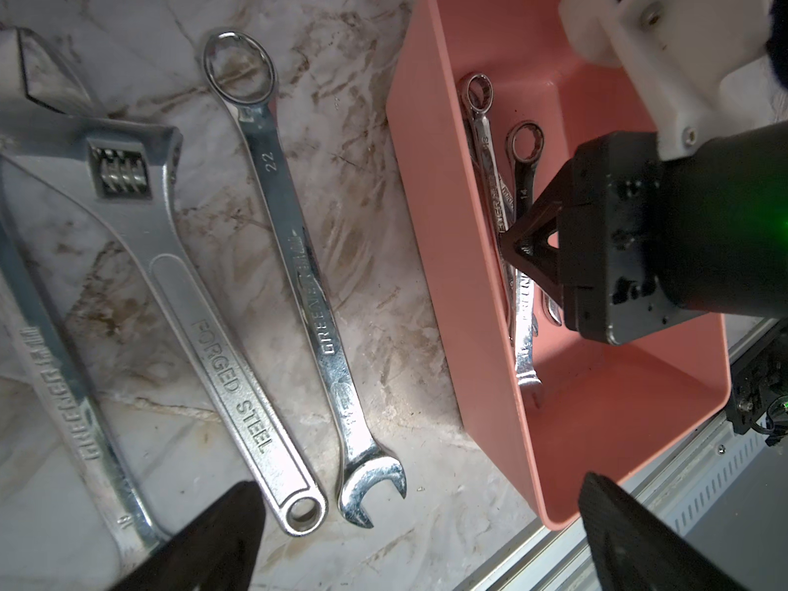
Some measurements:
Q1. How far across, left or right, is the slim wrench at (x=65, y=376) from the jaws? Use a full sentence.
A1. The side offset from the fingertips to the slim wrench at (x=65, y=376) works out to 15.9 cm to the left.

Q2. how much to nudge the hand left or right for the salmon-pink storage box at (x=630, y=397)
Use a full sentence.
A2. The side-to-side move that centers the gripper on the salmon-pink storage box at (x=630, y=397) is 14.3 cm to the right.

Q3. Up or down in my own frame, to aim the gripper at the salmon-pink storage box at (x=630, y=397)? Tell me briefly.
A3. It's down in the gripper's frame.

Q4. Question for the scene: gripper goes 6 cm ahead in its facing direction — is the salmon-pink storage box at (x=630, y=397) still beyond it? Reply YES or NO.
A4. YES

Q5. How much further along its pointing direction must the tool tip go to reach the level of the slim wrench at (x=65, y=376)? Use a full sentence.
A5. Looking down the gripper's axis, the fingertips are behind the slim wrench at (x=65, y=376) by 5.6 cm.

